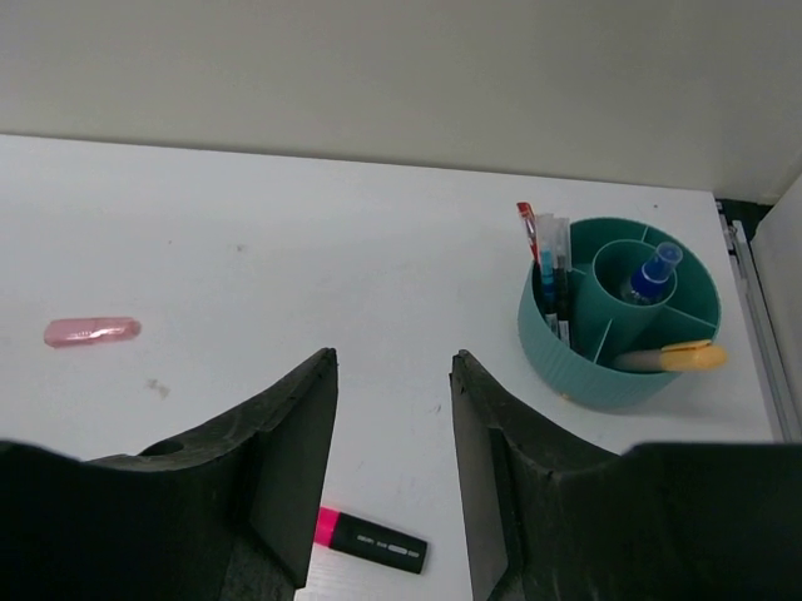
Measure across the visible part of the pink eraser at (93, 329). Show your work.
Physical span ~ 9.2 cm
Edges: (43, 335), (141, 325)
Apparent span = sqrt((141 - 43)**2 + (335 - 325)**2) = 99 px
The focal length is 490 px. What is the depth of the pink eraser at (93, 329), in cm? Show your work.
Distance = focal length * physical span / apparent span = 490 * 9.2 / 99 = 45.5 cm
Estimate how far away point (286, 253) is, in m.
0.53
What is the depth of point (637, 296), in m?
0.36
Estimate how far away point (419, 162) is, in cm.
59.2
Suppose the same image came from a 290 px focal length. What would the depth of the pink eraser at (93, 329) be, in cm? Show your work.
Distance = focal length * physical span / apparent span = 290 * 9.2 / 99 = 26.9 cm
